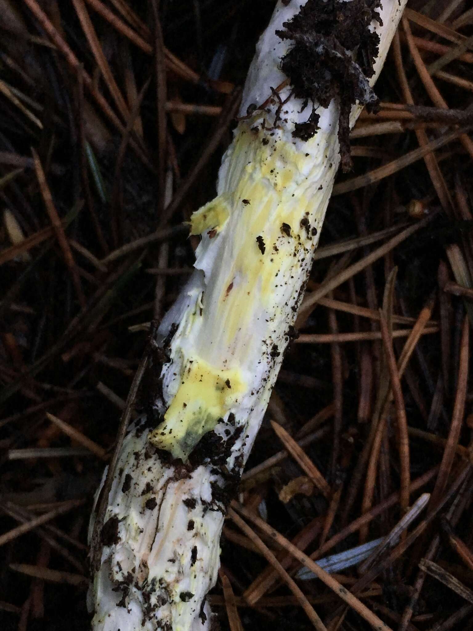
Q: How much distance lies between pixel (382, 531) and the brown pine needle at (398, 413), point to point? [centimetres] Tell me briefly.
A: ~1.6 centimetres
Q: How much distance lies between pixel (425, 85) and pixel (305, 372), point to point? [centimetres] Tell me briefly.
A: ~4.5 centimetres
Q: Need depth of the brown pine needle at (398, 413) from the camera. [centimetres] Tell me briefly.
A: 8.8 centimetres or so.
